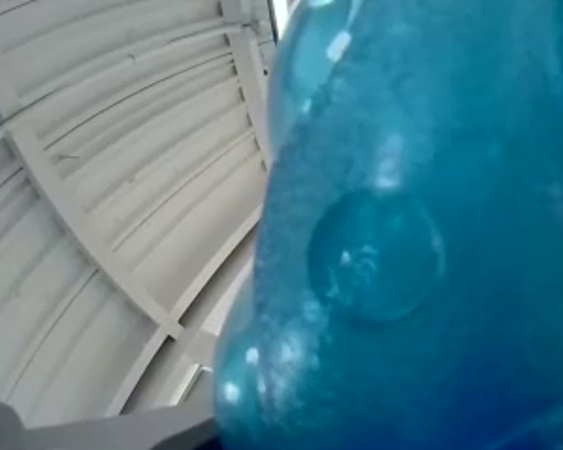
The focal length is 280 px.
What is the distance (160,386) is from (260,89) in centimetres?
225.1

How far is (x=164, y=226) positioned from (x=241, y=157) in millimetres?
909

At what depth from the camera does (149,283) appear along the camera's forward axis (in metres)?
2.004

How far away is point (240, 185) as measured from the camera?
2.632 meters

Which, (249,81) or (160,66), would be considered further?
(249,81)

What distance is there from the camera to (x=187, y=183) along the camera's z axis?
2.204 metres

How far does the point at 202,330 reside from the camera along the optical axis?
2015 millimetres

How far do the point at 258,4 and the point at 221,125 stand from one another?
1.035 metres

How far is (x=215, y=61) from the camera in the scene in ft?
7.258

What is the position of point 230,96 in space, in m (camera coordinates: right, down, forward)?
(-0.456, -1.033, 2.406)

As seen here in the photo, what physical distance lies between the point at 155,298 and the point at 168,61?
5.099ft

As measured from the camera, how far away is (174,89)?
2.001 meters

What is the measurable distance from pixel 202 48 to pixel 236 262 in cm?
163.6

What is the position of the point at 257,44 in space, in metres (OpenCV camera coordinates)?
(-0.274, -1.394, 2.182)

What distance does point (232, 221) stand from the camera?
2594 mm

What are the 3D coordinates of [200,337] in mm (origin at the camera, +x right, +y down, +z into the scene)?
(-583, 744, 1976)

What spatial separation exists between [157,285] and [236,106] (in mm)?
1503

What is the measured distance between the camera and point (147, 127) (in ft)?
6.247

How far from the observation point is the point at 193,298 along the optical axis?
2125mm
